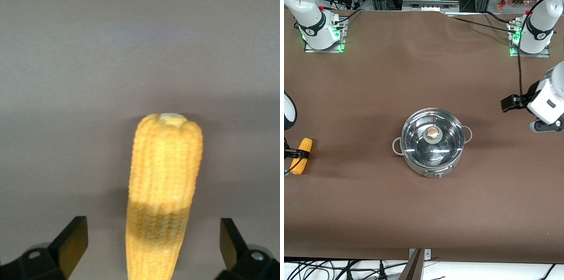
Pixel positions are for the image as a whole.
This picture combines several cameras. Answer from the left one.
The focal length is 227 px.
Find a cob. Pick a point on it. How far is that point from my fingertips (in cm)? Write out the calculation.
Where the fingertips would meet: at (155, 223), depth ≈ 16.4 cm
Cob: at (164, 175), depth ≈ 15.0 cm
Ahead = object depth − fingertip depth = 15.0 − 16.4 = -1.4 cm
Right of the fingertips ≈ 0.7 cm
Down from the fingertips ≈ -3.7 cm
Total distance = √(ahead² + right² + down²) = √((-1.4)² + 0.7² + (-3.7)²) = 4.0 cm
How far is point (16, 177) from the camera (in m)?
0.199
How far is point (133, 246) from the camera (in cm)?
17.2
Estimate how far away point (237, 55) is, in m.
0.176
